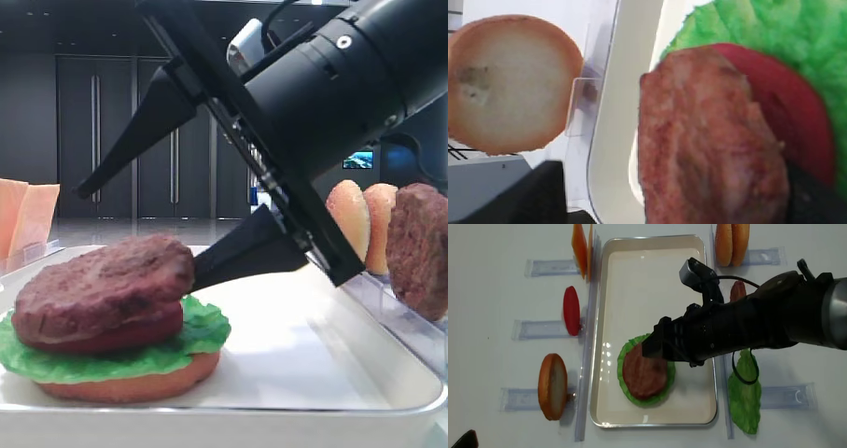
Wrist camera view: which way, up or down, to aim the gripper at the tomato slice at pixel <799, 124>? up
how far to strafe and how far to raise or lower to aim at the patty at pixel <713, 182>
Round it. right: 1 centimetre, up: 1 centimetre
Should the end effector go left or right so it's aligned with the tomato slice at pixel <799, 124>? right
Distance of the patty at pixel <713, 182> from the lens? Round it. about 10 centimetres
